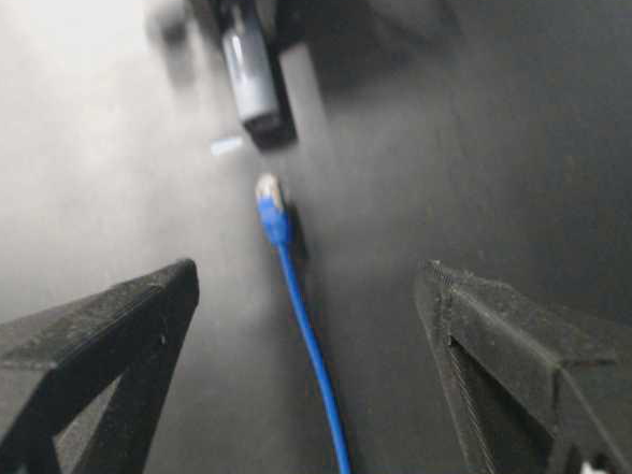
The distance from the camera to the plug at <270, 204> is 34.2 centimeters.
Measured from the camera, the spot at <260, 82> is 36.4 centimeters away.
The camera is separated from the spot at <406, 246> by 33.9 centimeters.
